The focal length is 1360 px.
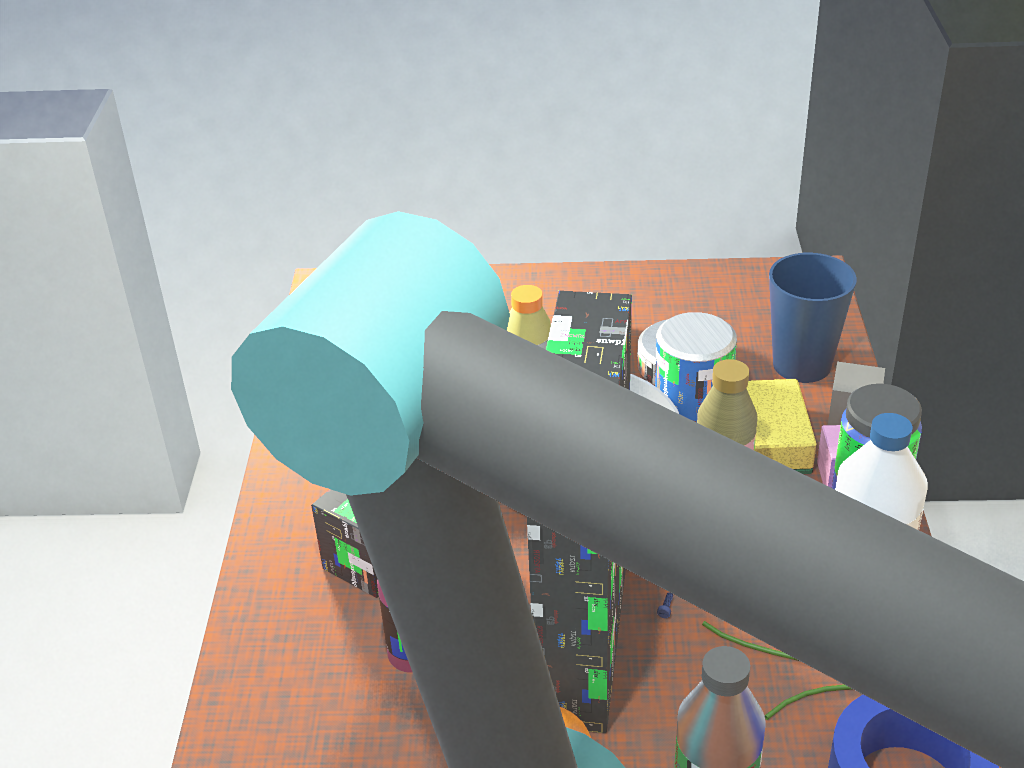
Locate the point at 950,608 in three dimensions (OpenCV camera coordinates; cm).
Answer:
(17.4, 8.9, 54.1)

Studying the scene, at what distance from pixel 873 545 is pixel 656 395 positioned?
72.9cm

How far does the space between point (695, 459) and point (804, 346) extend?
79.1 centimetres

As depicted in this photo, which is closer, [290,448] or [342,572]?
[290,448]

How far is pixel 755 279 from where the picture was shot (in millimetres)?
1519

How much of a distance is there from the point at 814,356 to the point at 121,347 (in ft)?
3.815

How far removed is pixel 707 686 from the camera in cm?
86.4

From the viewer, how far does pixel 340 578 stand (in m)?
1.186

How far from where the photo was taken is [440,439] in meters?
0.611

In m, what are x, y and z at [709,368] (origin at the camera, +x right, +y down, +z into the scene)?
(0.180, -0.014, 1.243)

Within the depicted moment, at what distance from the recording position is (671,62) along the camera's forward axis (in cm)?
358.0

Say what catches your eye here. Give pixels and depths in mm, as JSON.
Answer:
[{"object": "bottle", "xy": [721, 716], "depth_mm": 869}]

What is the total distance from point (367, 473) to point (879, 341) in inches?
66.19

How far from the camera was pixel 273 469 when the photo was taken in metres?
1.302

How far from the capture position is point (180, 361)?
2643mm

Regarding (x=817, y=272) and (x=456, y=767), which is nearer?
(x=456, y=767)

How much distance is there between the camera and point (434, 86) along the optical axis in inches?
138.76
